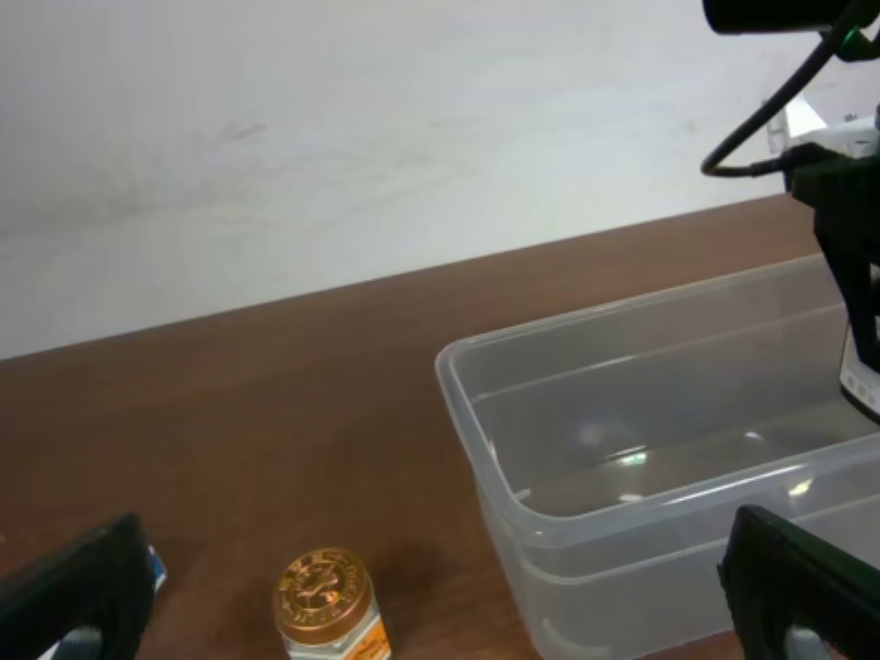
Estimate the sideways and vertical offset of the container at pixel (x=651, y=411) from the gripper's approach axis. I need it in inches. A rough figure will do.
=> right: 5 inches, down: 5 inches
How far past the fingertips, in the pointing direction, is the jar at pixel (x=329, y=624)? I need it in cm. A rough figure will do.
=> 8 centimetres
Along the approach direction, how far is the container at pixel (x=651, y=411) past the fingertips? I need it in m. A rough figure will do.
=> 0.22 metres
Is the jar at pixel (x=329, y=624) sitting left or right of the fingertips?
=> left
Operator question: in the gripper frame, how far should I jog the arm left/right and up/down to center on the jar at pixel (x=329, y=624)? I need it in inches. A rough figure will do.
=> left: 2 inches, down: 5 inches
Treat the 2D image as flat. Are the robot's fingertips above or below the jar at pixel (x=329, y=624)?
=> above
